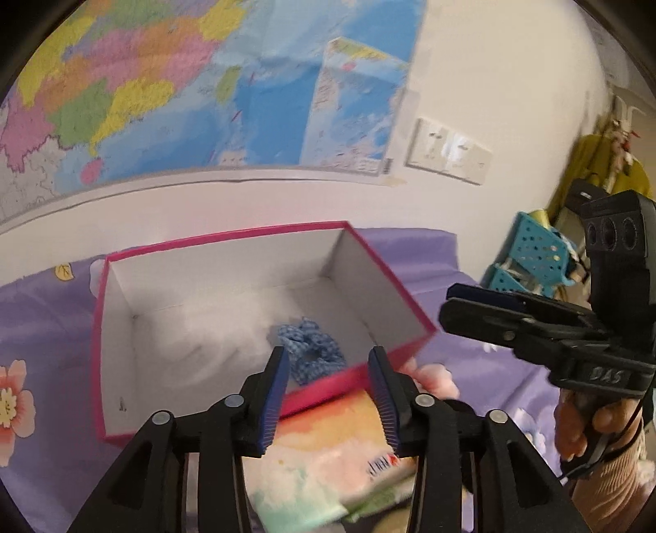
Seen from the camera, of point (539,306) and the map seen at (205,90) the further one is the map seen at (205,90).
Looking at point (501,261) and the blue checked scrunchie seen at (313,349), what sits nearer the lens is the blue checked scrunchie seen at (313,349).
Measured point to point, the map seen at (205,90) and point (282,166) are 14.2 centimeters apart.
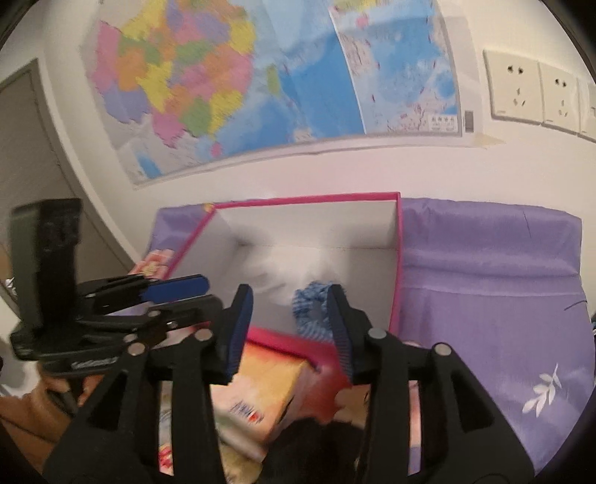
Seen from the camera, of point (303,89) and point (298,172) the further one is point (298,172).
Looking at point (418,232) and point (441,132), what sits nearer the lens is point (441,132).
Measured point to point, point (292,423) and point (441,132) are 36.9 centimeters apart.
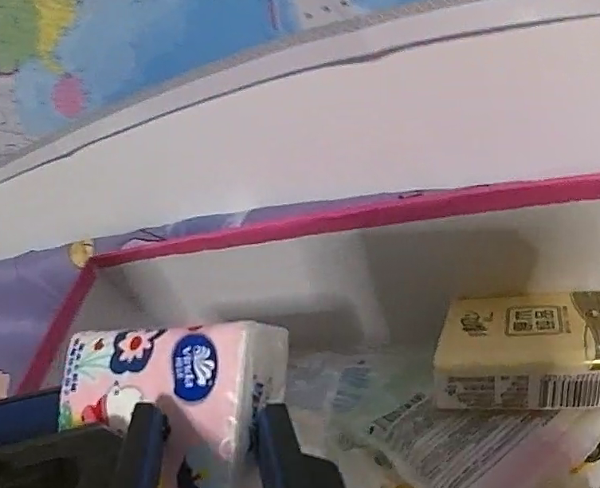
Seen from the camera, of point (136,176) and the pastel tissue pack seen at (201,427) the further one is point (136,176).
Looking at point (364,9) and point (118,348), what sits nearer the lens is point (118,348).
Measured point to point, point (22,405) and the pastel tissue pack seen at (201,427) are 7.1 centimeters apart.
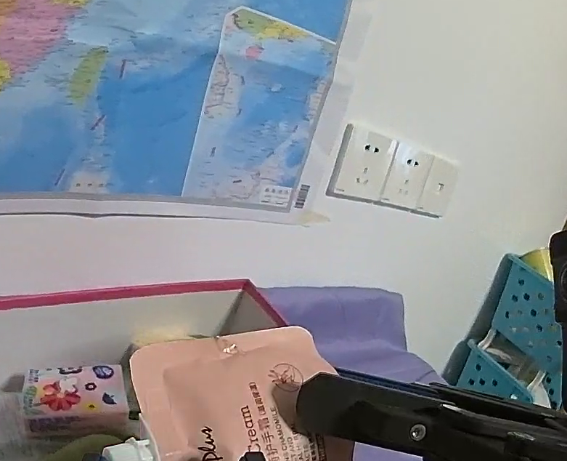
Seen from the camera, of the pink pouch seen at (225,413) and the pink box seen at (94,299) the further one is the pink box.
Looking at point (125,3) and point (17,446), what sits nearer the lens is point (17,446).
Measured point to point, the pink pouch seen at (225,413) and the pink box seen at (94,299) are 21.8 centimeters apart.
